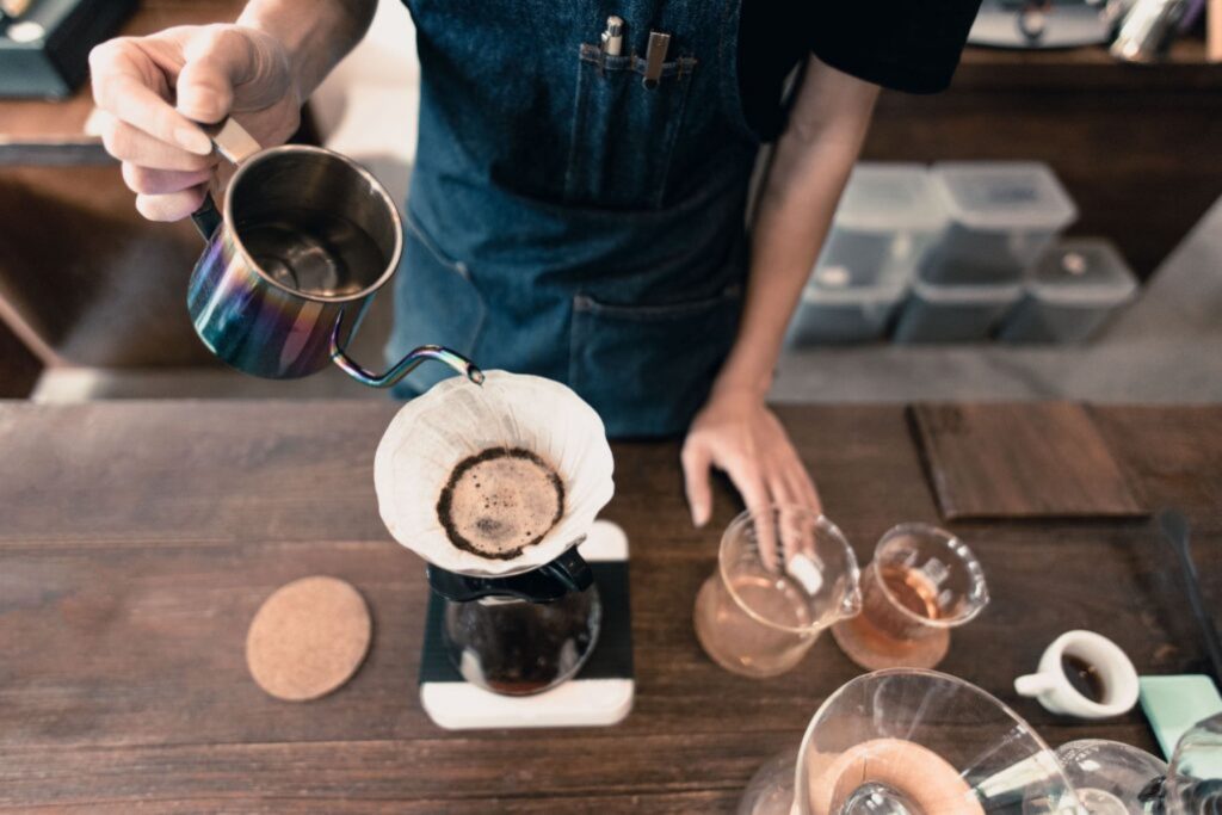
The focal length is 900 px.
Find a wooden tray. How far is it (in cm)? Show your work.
Position in the image: (1019, 461)
Edge pixels: (917, 442), (1131, 488)
Apparent span = √((1131 − 917)² + (488 − 442)²) = 219 px
Actual span ≈ 15.5 cm
Distance = focal length × actual span ÷ apparent span = 900 × 15.5 ÷ 219 = 63.7 cm
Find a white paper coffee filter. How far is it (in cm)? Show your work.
Position in the image: (476, 431)
Edge pixels: (374, 482), (606, 442)
Apparent span = √((606 − 374)² + (482 − 442)²) = 235 px
Actual span ≈ 11.7 cm
Distance = focal length × actual span ÷ apparent span = 900 × 11.7 ÷ 235 = 44.8 cm
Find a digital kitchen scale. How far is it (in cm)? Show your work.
Position in the image: (563, 699)
Edge pixels: (437, 723), (629, 613)
Apparent span = √((629 − 437)² + (723 − 613)²) = 221 px
Actual span ≈ 12.6 cm
Distance = focal length × actual span ÷ apparent span = 900 × 12.6 ÷ 221 = 51.3 cm
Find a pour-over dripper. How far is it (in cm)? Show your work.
Position in the image: (520, 587)
Edge pixels: (487, 374), (532, 692)
Apparent span = √((532 − 487)² + (692 − 374)²) = 321 px
Actual span ≈ 16.2 cm
Distance = focal length × actual span ÷ apparent span = 900 × 16.2 ÷ 321 = 45.4 cm
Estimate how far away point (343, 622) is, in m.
0.536
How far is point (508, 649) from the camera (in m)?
0.503
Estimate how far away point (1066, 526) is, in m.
0.614
